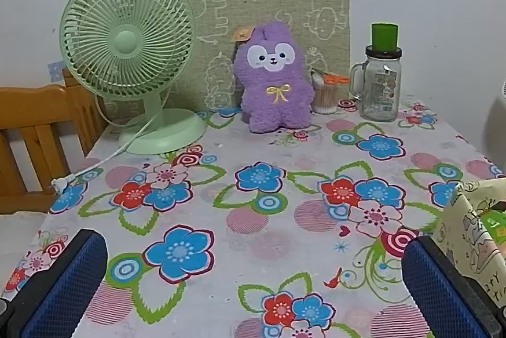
Which direction, right or left, gets the purple plush toy over to the green lid?
=> right
If the camera stays put, does the green desk fan need to go right or left to end up horizontally centred?
=> right
Is the width of the purple plush toy over 27 centimeters?
=> no
